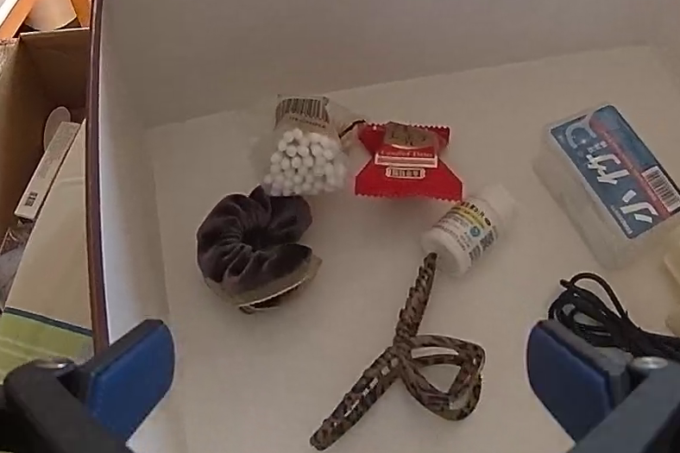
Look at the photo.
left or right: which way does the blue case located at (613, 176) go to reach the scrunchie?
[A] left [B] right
A
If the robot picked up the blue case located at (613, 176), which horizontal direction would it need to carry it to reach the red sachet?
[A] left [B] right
A
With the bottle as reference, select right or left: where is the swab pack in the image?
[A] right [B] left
B
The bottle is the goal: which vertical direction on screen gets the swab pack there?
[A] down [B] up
A
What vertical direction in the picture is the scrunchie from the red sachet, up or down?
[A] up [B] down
B
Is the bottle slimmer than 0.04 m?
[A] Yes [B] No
A
